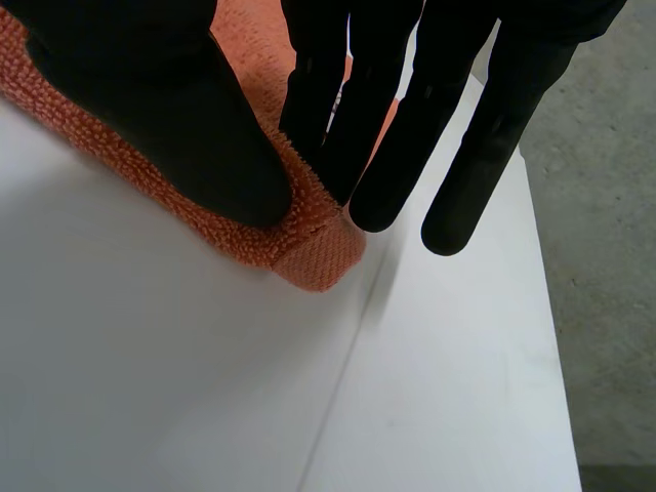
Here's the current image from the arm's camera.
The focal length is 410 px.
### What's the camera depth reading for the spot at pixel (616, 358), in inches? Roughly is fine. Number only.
30

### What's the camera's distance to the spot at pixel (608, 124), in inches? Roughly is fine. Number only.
22

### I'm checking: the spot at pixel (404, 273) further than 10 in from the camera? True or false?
False

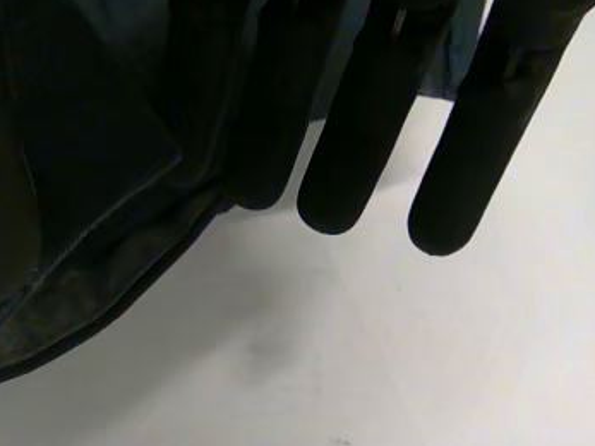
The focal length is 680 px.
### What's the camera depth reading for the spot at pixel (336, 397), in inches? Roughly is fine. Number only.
9

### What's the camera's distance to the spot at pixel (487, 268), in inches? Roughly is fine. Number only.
12

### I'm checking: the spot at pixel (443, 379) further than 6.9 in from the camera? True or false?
True

